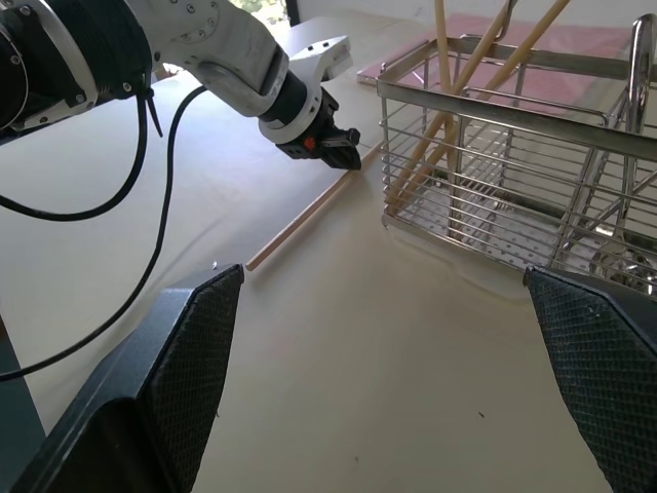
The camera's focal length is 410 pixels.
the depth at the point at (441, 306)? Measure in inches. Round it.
12 inches
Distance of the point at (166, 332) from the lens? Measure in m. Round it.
0.07 metres
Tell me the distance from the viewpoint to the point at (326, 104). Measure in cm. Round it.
37 centimetres
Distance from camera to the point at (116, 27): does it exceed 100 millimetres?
yes
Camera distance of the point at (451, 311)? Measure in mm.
294 millimetres
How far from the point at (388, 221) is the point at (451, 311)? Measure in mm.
106 millimetres
